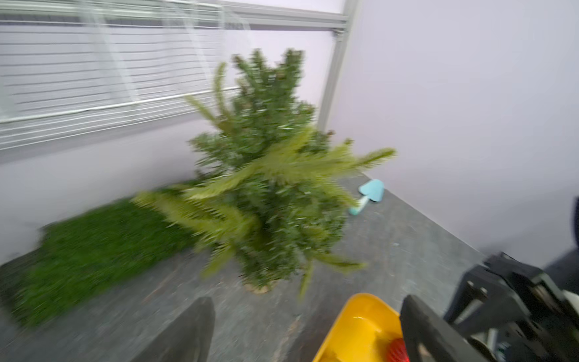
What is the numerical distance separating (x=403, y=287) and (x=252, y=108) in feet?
1.66

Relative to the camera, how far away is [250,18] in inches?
20.21

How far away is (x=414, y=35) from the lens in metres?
0.61

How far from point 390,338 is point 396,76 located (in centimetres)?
65.3

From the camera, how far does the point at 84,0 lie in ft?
1.09

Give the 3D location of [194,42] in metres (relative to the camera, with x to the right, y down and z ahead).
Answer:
(-0.193, -0.266, 0.473)

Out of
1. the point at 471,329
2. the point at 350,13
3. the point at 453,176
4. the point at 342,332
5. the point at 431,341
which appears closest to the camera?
the point at 431,341

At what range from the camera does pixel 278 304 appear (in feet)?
1.45

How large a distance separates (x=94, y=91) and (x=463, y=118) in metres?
0.83

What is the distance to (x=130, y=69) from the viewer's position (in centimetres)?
42.5

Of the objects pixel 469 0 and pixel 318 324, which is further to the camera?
pixel 469 0

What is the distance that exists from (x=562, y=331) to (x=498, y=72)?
1.905ft

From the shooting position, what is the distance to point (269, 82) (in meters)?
0.23

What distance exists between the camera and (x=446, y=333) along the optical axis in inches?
2.68

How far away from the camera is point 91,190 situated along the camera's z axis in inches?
18.98

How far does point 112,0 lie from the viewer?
1.131 feet

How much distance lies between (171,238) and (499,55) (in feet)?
2.73

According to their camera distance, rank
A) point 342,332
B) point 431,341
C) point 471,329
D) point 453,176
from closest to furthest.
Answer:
1. point 431,341
2. point 471,329
3. point 342,332
4. point 453,176

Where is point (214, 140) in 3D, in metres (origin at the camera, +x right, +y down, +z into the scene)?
(-0.075, -0.039, 0.235)

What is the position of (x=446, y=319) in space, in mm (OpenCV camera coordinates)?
(154, 128, 208)

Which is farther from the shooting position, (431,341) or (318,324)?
(318,324)

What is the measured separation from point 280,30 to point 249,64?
1.518 feet

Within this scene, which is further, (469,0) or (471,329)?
(469,0)
